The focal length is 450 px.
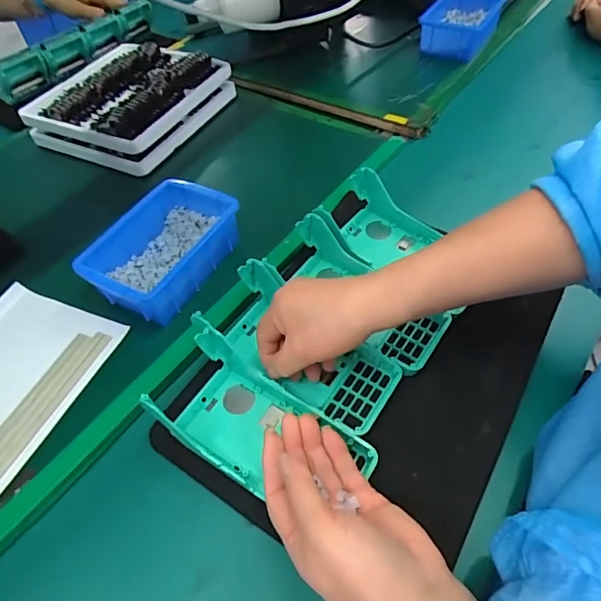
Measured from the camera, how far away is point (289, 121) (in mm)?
628

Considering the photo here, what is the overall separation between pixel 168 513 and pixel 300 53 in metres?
0.706

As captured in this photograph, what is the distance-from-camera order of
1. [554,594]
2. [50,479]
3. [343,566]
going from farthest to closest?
[50,479], [343,566], [554,594]

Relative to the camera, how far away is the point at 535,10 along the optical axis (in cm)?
83.0

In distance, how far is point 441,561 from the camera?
0.246m

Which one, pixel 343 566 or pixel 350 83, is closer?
pixel 343 566

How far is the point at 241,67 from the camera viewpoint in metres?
0.709

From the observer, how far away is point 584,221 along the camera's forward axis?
28.4 cm

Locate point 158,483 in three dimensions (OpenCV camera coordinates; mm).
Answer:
(-121, 157, 384)

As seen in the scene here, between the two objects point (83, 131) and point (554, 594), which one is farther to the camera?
point (83, 131)

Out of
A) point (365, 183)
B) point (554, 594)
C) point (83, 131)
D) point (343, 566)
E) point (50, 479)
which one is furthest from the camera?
point (83, 131)

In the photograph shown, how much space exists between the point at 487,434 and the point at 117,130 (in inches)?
20.60

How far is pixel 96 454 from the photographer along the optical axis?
0.371 metres

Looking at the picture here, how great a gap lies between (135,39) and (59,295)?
0.663m

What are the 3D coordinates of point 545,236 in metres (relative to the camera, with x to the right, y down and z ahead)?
(0.160, -0.042, 0.294)

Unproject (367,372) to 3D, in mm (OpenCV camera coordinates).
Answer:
(58, 64, 395)

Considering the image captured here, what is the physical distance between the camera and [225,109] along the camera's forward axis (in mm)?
663

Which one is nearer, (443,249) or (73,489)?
(443,249)

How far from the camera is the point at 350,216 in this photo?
1.637ft

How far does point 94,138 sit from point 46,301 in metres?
0.232

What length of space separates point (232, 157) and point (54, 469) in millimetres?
454

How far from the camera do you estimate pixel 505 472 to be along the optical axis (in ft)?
1.136

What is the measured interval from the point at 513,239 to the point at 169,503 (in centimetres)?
34.1
